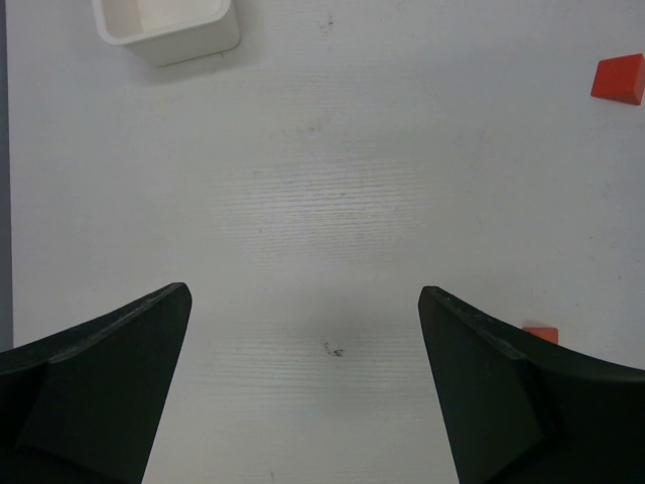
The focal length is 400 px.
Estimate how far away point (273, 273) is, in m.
0.327
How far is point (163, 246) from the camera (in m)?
0.334
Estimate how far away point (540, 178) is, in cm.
31.2
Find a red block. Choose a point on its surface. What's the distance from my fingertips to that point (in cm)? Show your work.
Where the fingertips would meet: pixel (304, 293), depth ≈ 14.9 cm
Red block: pixel (619, 81), depth ≈ 30.1 cm
Forward = object depth − fingertip depth = 30.1 − 14.9 = 15.2 cm
Right of the fingertips ≈ 23.8 cm
Down from the fingertips ≈ -14.7 cm
Straight-line distance = √(forward² + right² + down²) = √(15.2² + 23.8² + (-14.7)²) = 31.8 cm
